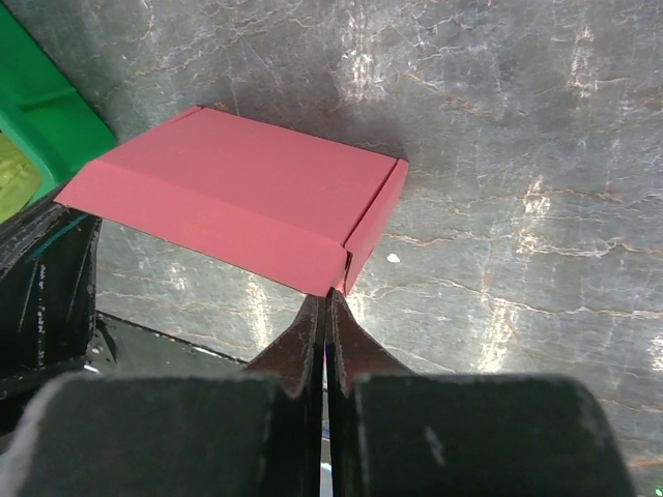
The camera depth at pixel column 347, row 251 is 5.9 inches.
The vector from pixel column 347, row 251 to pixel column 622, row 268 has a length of 5.6 inches.
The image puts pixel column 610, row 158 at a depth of 6.8 inches.
